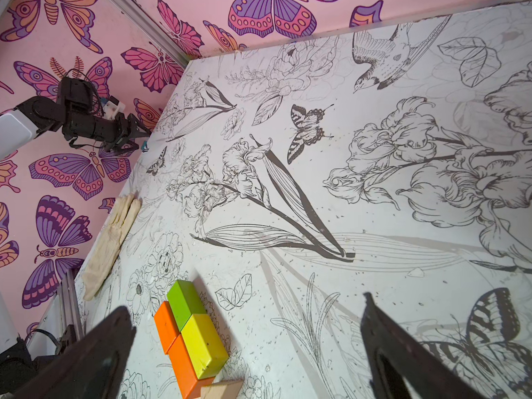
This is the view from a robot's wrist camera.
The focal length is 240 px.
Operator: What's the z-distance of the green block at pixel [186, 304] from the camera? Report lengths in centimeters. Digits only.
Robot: 32.2
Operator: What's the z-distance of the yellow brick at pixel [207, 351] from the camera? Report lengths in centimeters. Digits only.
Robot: 27.2
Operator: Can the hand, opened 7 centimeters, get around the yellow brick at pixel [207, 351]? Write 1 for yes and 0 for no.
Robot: 1
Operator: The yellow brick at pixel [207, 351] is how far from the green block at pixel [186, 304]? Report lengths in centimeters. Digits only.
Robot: 6.8
